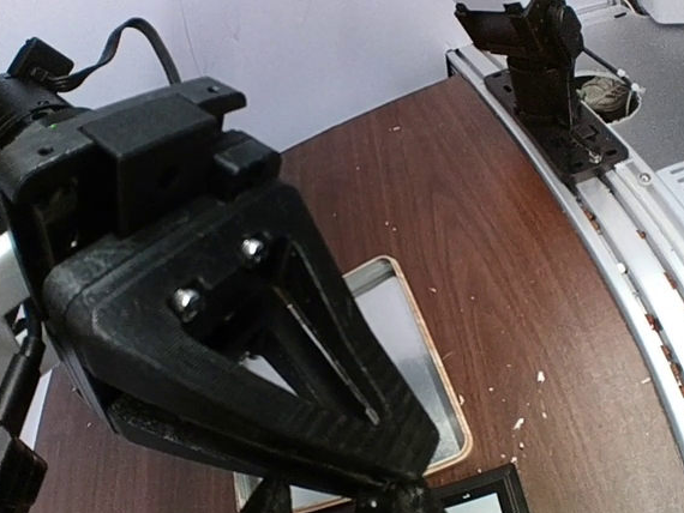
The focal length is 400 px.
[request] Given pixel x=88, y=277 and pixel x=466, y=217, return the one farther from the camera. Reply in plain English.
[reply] Pixel x=466, y=217 lies farther out.
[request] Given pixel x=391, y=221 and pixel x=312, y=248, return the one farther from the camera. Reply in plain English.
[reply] Pixel x=391, y=221 lies farther out.
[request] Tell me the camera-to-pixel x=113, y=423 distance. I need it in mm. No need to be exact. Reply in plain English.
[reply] That's 95 millimeters.
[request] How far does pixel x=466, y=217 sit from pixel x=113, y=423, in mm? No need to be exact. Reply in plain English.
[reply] It's about 297 millimeters.
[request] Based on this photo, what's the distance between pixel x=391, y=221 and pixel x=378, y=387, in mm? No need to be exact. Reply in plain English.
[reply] Best guess: 285 millimeters.
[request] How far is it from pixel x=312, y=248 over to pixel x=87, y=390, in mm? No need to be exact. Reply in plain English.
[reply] Looks like 71 millimeters.
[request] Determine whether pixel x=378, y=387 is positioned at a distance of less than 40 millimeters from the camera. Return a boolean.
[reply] false
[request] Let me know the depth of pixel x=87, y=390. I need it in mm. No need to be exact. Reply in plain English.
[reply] The depth is 87 millimeters.
